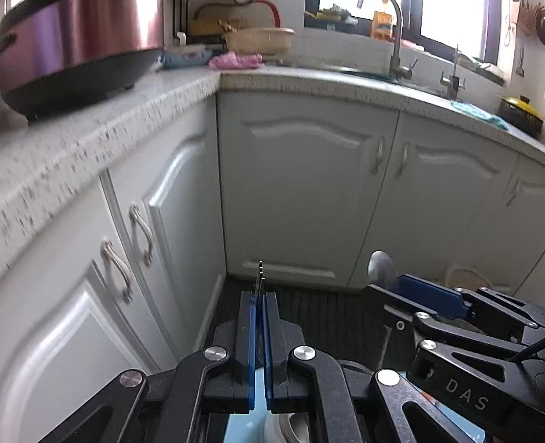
camera range to pixel (154,72)	26.1 inches
camera range to pixel (219,183)	30.4 inches
camera range to pixel (168,384)	2.5 inches
camera range to pixel (468,333)	3.6 inches
